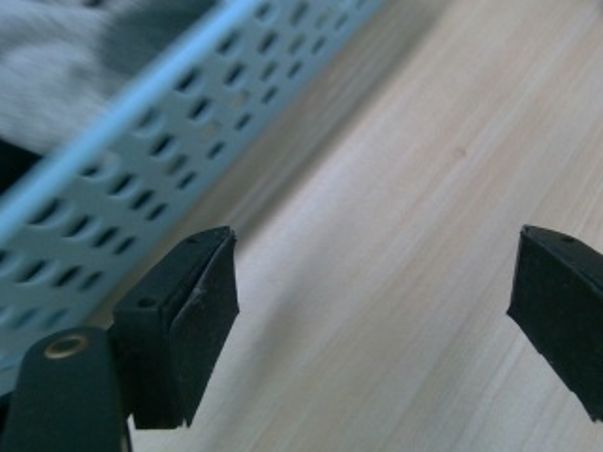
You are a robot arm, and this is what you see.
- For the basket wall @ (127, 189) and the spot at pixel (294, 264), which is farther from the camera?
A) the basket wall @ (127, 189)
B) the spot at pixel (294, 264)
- B)
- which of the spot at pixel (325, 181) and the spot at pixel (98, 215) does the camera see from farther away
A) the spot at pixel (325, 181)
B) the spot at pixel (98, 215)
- A)
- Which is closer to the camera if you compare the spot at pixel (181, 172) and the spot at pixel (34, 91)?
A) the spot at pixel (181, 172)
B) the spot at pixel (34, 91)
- A)
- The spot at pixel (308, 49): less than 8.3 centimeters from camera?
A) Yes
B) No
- B)
